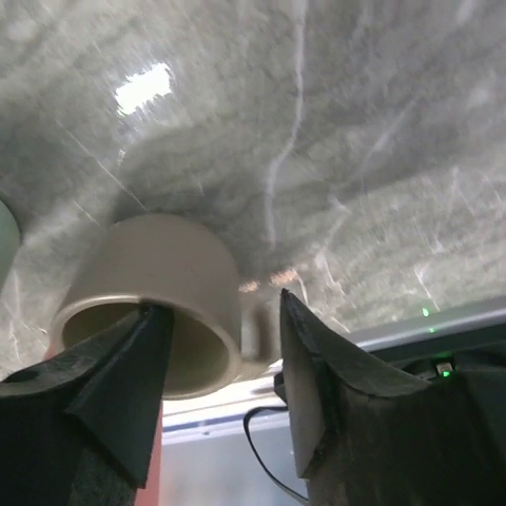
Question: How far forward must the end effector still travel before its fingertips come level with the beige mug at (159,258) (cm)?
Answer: The beige mug is 0.9 centimetres ahead.

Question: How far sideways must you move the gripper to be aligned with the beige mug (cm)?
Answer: My estimate is 2.2 centimetres left.

